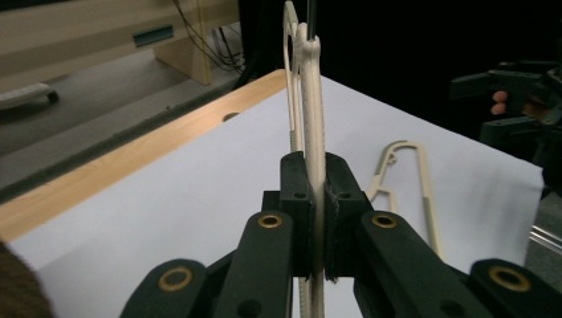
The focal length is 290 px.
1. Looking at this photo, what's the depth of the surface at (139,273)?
Its depth is about 33.2 centimeters.
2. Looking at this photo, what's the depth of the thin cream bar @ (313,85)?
Its depth is about 8.8 centimeters.
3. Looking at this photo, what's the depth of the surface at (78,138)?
Its depth is about 136.7 centimeters.
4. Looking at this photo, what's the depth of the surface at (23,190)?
Its depth is about 116.5 centimeters.
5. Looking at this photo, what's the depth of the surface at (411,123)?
Its depth is about 57.1 centimeters.
